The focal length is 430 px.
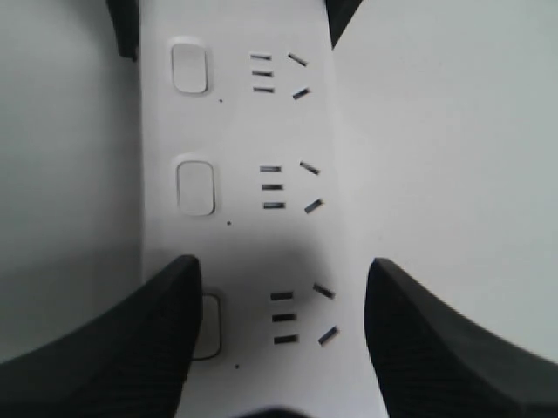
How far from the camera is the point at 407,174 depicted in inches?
7.69

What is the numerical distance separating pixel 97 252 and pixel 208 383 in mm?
60

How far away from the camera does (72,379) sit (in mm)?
58

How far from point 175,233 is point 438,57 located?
6.44 inches

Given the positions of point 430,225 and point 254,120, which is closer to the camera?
point 254,120

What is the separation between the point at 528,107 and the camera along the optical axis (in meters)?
0.230

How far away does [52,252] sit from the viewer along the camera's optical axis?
14.3cm

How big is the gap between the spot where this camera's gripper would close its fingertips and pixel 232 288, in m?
0.017

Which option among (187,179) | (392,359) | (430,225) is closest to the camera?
(392,359)

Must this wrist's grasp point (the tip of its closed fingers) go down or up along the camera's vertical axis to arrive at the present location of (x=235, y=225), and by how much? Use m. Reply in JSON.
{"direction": "up", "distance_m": 0.023}

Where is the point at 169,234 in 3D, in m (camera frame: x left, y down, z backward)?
(0.032, 0.013, -0.125)

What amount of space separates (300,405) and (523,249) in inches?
5.63

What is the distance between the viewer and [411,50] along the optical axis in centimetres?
21.2

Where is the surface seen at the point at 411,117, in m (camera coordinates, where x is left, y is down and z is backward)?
(-0.062, -0.034, -0.203)

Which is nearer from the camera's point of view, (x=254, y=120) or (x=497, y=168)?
(x=254, y=120)

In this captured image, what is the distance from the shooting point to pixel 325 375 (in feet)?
0.422

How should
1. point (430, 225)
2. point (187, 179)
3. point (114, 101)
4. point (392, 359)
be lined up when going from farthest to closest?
point (430, 225)
point (114, 101)
point (187, 179)
point (392, 359)

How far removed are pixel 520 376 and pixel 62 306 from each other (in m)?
0.131

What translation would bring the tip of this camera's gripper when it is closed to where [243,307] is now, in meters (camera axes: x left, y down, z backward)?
(0.012, 0.001, -0.006)

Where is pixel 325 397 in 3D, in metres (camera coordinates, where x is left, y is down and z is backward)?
(-0.014, 0.061, -0.127)

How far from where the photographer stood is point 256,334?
126 millimetres

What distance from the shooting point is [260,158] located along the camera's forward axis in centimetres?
14.0

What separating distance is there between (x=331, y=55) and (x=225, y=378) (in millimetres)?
114

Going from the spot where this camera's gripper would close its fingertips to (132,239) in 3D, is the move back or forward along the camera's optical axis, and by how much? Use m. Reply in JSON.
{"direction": "forward", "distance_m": 0.030}

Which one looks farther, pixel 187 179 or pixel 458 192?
pixel 458 192

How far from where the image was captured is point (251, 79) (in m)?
0.146

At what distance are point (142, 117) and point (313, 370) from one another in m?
0.092
